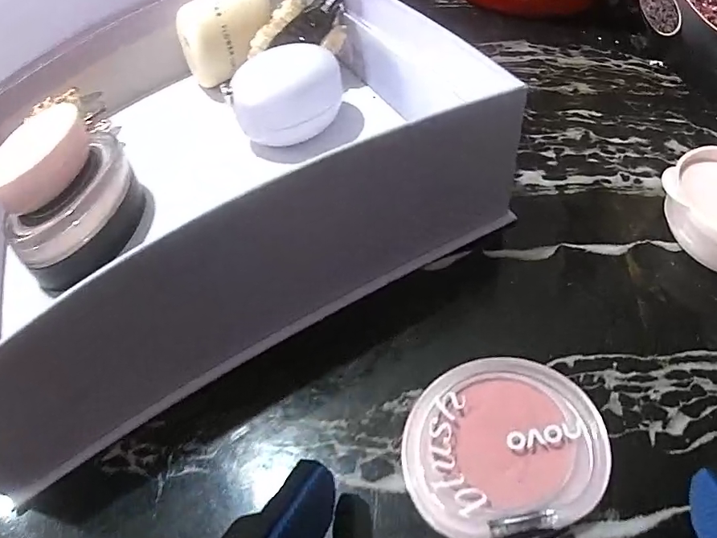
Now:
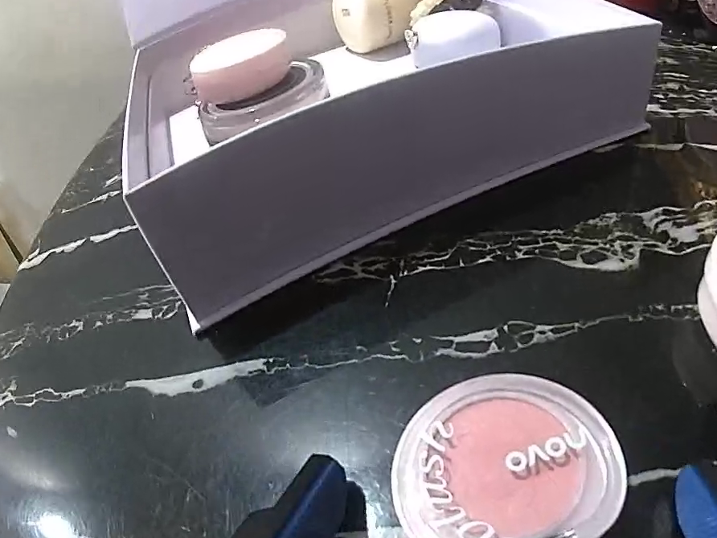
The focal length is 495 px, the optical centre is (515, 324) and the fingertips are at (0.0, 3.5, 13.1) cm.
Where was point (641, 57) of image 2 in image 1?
[502, 129]
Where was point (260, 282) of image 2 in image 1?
[80, 446]
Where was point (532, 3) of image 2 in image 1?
[393, 29]
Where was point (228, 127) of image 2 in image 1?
[34, 249]
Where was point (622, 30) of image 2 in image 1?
[478, 104]
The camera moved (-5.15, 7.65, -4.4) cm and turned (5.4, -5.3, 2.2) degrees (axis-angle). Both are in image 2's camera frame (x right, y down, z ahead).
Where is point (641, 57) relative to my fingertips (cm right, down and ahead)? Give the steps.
Match in image 1: (502, 129)
Lens distortion: too large to triangulate
Estimated depth ≈ 19.3 cm
Right of the camera ≈ 5.6 cm
Down from the camera ≈ -11.9 cm
From the fingertips = (right, down, depth) - fingertips = (5.6, -11.9, 19.3) - (0.0, 3.5, 13.1) = (5.6, -15.4, 6.2) cm
Between the fingers? no
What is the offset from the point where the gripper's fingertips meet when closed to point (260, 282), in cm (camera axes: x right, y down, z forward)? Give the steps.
Match in image 1: (80, 446)
Lens distortion: too large to triangulate
Estimated depth ≈ 15.3 cm
Right of the camera ≈ -8.7 cm
Down from the camera ≈ -1.4 cm
From the fingertips = (right, down, depth) - fingertips = (-8.7, -1.4, 15.3) - (0.0, 3.5, 13.1) = (-8.7, -4.9, 2.2) cm
Between the fingers? no
